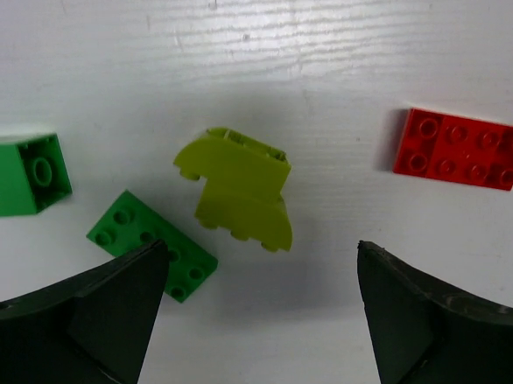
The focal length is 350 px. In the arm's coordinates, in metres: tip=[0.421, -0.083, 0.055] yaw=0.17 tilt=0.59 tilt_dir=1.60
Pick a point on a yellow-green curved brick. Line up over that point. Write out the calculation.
Yellow-green curved brick: pixel (236, 196)
Where the gripper would land: (260, 237)
Error right in the image ~ -0.011 m
Error up in the image ~ 0.021 m
Image right, in the arm's axes = (cos(yaw), sin(yaw)) = (cos(0.17), sin(0.17)) = (0.986, 0.169)
Image up, in the arm's axes = (-sin(yaw), cos(yaw)) = (-0.169, 0.986)
Move = error right * image right + error up * image up = -0.011 * (0.986, 0.169) + 0.021 * (-0.169, 0.986) = (-0.014, 0.019) m
Target = tip + move = (0.421, -0.083) + (-0.014, 0.019) = (0.407, -0.064) m
Length of the move = sqrt((-0.014)**2 + 0.019**2) = 0.024 m
Lined up already (within 0.02 m)? 0.024 >= 0.02, so no
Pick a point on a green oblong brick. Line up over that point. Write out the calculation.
Green oblong brick: pixel (131, 226)
Where the gripper would land: (260, 237)
Error right in the image ~ -0.065 m
Error up in the image ~ 0.000 m
Image right, in the arm's axes = (cos(yaw), sin(yaw)) = (cos(0.17), sin(0.17)) = (0.986, 0.169)
Image up, in the arm's axes = (-sin(yaw), cos(yaw)) = (-0.169, 0.986)
Move = error right * image right + error up * image up = -0.065 * (0.986, 0.169) + 0.000 * (-0.169, 0.986) = (-0.064, -0.011) m
Target = tip + move = (0.421, -0.083) + (-0.064, -0.011) = (0.357, -0.094) m
Length of the move = sqrt((-0.064)**2 + (-0.011)**2) = 0.065 m
Lined up already (within 0.02 m)? 0.065 >= 0.02, so no
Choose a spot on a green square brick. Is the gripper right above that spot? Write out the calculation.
Green square brick: pixel (31, 174)
Where the gripper would land: (260, 237)
Error right in the image ~ -0.100 m
Error up in the image ~ 0.031 m
Image right, in the arm's axes = (cos(yaw), sin(yaw)) = (cos(0.17), sin(0.17)) = (0.986, 0.169)
Image up, in the arm's axes = (-sin(yaw), cos(yaw)) = (-0.169, 0.986)
Move = error right * image right + error up * image up = -0.100 * (0.986, 0.169) + 0.031 * (-0.169, 0.986) = (-0.104, 0.014) m
Target = tip + move = (0.421, -0.083) + (-0.104, 0.014) = (0.317, -0.069) m
Length of the move = sqrt((-0.104)**2 + 0.014**2) = 0.105 m
Lined up (within 0.02 m)? 0.105 >= 0.02, so no
